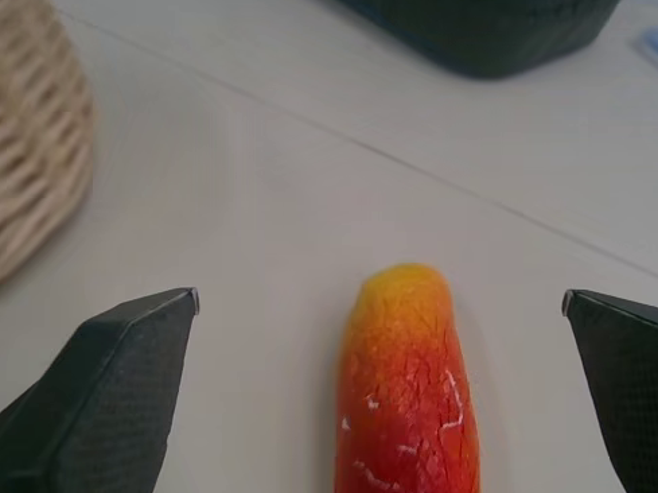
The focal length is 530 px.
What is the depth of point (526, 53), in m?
0.380
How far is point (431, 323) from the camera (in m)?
0.192
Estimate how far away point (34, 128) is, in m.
0.184
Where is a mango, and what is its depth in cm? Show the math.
Pixel: (405, 424)
Edges: (337, 424), (477, 424)
Size in pixels = 477 - 337 = 140 px
Actual size: about 4.6 cm
Distance from the camera = focal length * actual size / size in pixels = 530 * 4.6 / 140 = 17.4 cm
